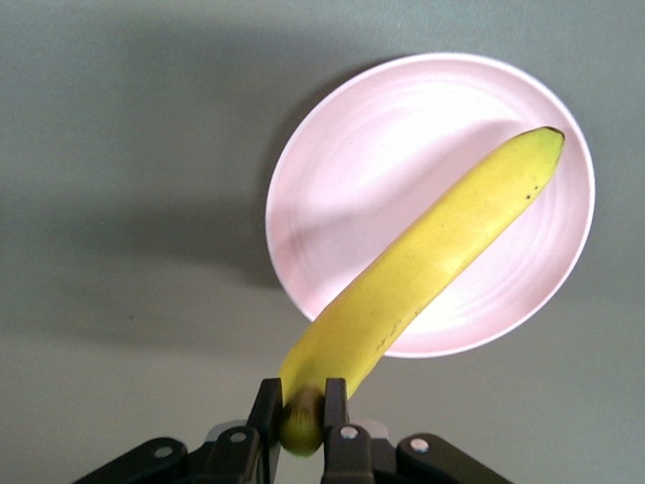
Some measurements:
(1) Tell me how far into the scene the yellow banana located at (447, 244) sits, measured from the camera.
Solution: From the lens, the yellow banana located at (447, 244) is about 177 mm away.
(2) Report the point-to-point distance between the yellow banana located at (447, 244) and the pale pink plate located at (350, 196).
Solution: A straight line from the yellow banana located at (447, 244) to the pale pink plate located at (350, 196) would be 90 mm long.
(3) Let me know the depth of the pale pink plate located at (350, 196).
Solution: The pale pink plate located at (350, 196) lies at roughly 255 mm from the camera.
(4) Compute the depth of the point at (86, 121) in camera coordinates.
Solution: The camera sees the point at (86, 121) at a depth of 250 mm.
